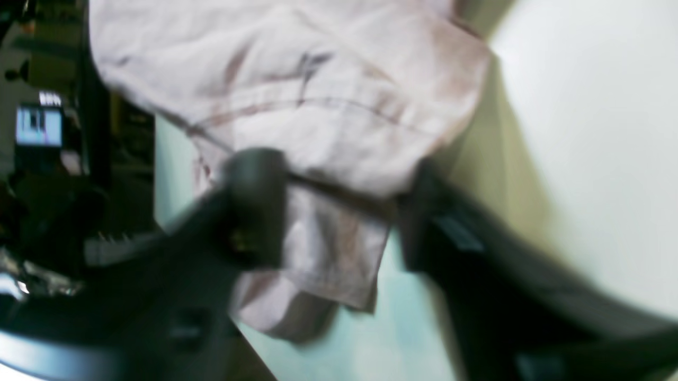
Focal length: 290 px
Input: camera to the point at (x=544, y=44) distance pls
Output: The depth is 105 mm.
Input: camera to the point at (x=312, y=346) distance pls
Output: The depth is 217 mm.
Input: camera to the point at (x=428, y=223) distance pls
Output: The depth is 83 mm.
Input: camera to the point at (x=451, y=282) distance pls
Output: The depth is 79 mm.
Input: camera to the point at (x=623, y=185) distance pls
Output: The depth is 92 mm.
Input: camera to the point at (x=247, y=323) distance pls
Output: The depth is 222 mm.
